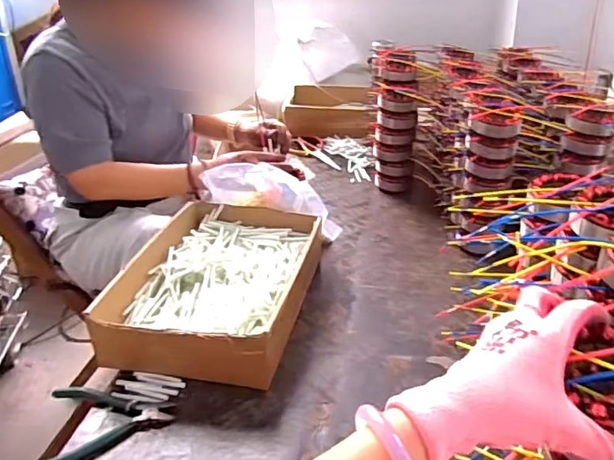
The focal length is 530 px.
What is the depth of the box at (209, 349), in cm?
80.6
